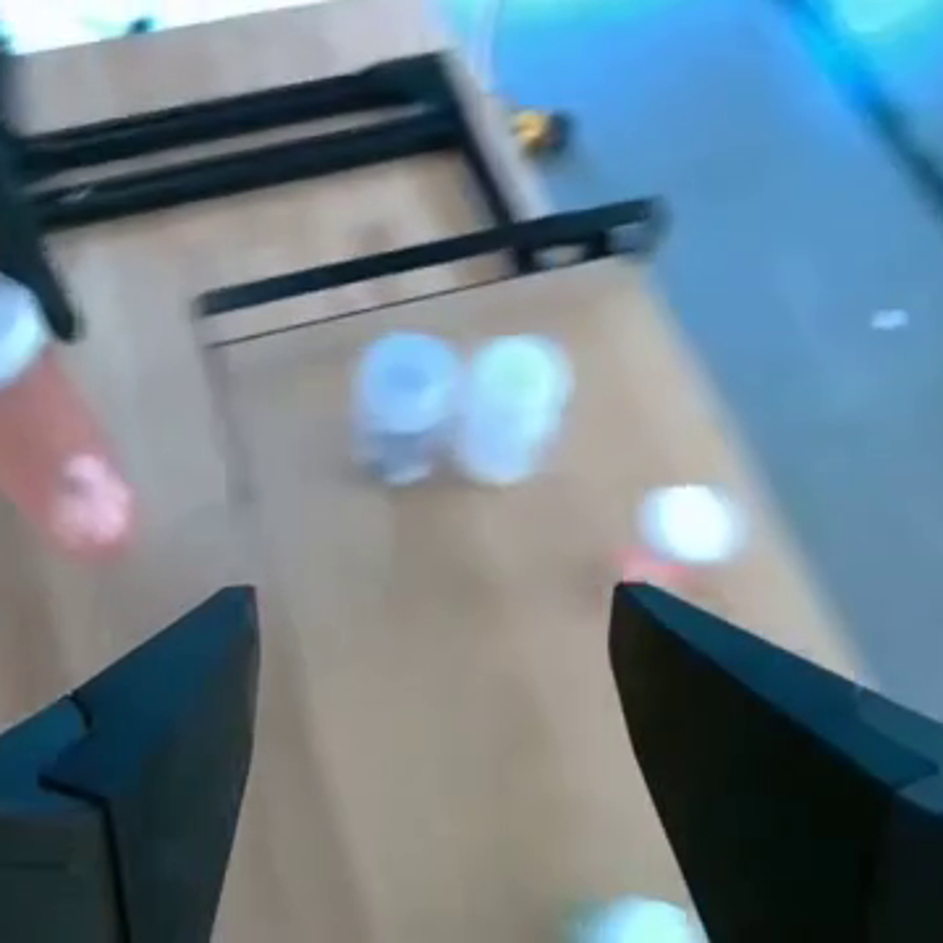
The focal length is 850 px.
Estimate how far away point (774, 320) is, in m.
1.592
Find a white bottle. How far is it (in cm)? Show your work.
Pixel: (412, 365)
Endpoints: (355, 401), (451, 415)
Apparent span = √((451 − 355)² + (415 − 401)²) = 97 px
Actual span ≈ 3.4 cm
Depth = focal length × actual span ÷ apparent span = 850 × 3.4 ÷ 97 = 29.8 cm
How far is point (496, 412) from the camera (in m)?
0.313
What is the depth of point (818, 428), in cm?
149.1
